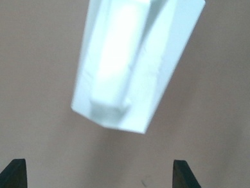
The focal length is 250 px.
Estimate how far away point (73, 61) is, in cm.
61.2
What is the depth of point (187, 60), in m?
0.633
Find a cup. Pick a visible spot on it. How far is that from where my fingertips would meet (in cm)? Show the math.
Where the fingertips would meet: pixel (99, 174), depth ≈ 16.4 cm
Cup: pixel (132, 46), depth ≈ 19.9 cm
Forward = object depth - fingertip depth = 19.9 - 16.4 = 3.5 cm
Right of the fingertips ≈ 2.4 cm
Down from the fingertips ≈ -9.0 cm
Straight-line distance = √(forward² + right² + down²) = √(3.5² + 2.4² + (-9.0)²) = 10.0 cm
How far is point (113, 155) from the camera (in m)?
0.598
